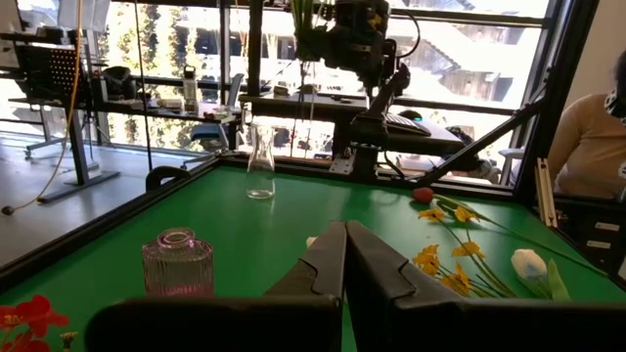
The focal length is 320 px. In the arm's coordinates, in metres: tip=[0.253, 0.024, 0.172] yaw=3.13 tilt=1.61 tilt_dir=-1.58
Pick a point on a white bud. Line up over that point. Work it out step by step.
White bud: pixel (529, 264)
Spot straight below the gripper: below the image
Offset right in the image ≈ 0.291 m
Offset up in the image ≈ 0.269 m
Image right, in the arm's axes = (cos(yaw), sin(yaw)) = (cos(3.13), sin(3.13)) = (-1.000, 0.012)
Image up, in the arm's axes = (-sin(yaw), cos(yaw)) = (-0.012, -1.000)
Move = offset right * image right + offset up * image up = 0.291 * (-1.000, 0.012) + 0.269 * (-0.012, -1.000) = (-0.294, -0.266) m
New position = tip + move = (0.253, 0.024) + (-0.294, -0.266) = (-0.041, -0.242) m
Length of the move = sqrt((-0.294)^2 + (-0.266)^2) = 0.396 m
Lined up before the move (within 0.02 m)? 0.396 >= 0.02, so no
